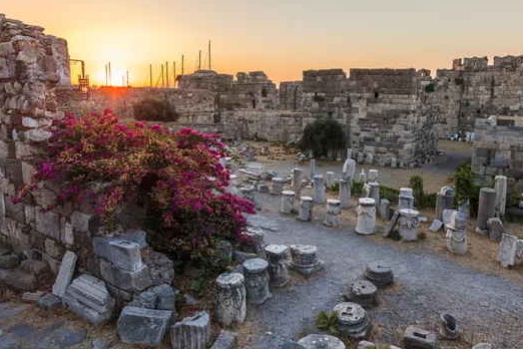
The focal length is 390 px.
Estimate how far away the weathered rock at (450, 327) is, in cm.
471.9
